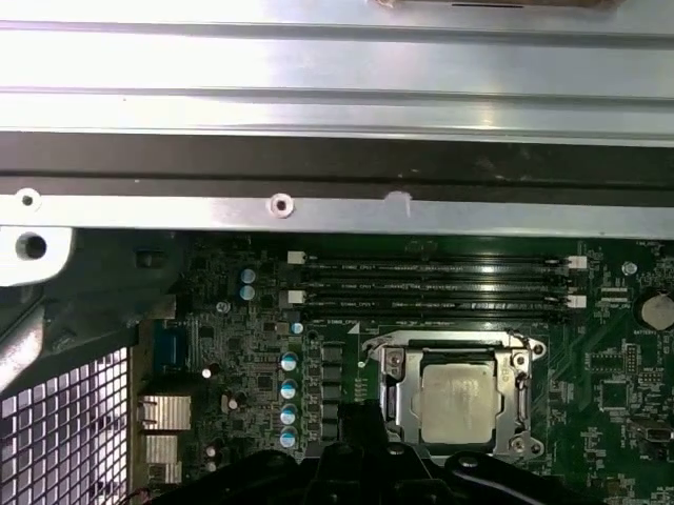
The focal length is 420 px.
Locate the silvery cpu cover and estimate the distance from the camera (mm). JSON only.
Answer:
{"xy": [392, 390], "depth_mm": 227}

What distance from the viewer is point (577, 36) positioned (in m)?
0.257

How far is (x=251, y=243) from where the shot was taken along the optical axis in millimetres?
230

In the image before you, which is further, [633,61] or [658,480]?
[633,61]

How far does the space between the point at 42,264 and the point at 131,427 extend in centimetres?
14.0

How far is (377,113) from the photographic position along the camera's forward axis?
0.844 ft

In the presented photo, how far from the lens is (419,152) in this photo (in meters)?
0.081

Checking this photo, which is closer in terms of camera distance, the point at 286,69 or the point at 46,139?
the point at 46,139

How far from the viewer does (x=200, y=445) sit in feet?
0.749

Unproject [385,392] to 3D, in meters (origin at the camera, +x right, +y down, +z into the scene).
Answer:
(0.028, 0.074, 0.226)

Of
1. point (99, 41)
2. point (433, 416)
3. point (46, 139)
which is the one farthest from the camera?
point (99, 41)

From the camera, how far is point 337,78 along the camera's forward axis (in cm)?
25.5

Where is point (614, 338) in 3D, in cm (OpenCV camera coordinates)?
(15.8, 4.6, 23.4)

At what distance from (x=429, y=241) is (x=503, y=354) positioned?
0.241 ft

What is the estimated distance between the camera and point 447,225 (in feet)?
0.271

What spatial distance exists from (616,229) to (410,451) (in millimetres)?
74

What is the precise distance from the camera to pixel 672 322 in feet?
0.751

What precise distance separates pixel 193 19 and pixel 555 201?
0.252 m
